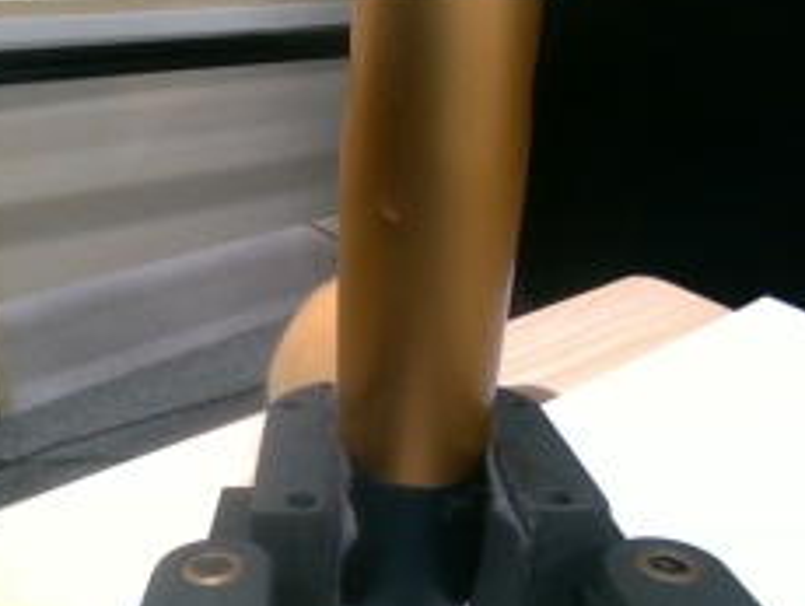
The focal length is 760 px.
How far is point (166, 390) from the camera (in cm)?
158.5
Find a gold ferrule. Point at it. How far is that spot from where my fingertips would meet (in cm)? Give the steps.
Where the fingertips would meet: pixel (395, 442), depth ≈ 11.2 cm
Gold ferrule: pixel (435, 134), depth ≈ 7.1 cm
Ahead = object depth - fingertip depth = 7.1 - 11.2 = -4.1 cm
Right of the fingertips ≈ 0.0 cm
Down from the fingertips ≈ -3.1 cm
Straight-line distance = √(ahead² + right² + down²) = √((-4.1)² + 0.0² + (-3.1)²) = 5.1 cm
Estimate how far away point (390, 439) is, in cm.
8.4
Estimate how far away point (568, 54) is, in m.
1.250
